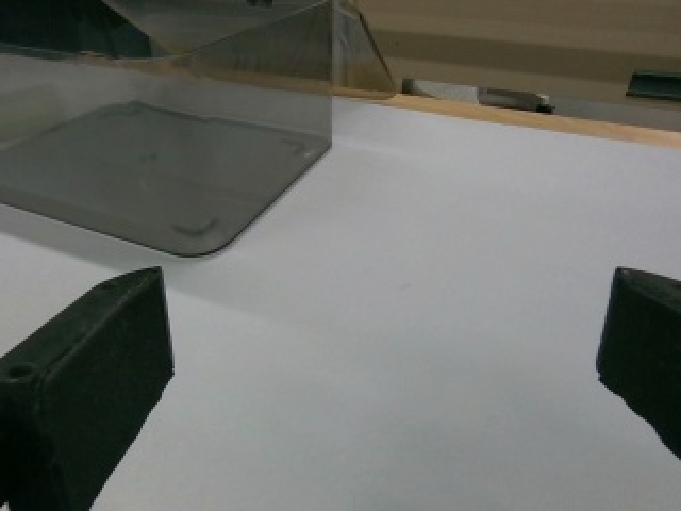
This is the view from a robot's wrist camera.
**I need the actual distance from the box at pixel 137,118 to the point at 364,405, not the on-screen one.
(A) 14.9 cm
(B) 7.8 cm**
(A)

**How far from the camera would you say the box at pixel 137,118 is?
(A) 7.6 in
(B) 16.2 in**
(A)

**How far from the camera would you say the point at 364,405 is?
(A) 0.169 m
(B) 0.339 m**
(A)

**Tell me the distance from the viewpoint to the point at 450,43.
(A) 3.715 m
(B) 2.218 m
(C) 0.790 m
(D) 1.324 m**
(D)

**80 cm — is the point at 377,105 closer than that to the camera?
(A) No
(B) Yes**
(B)

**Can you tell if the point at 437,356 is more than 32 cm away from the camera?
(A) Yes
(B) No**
(B)

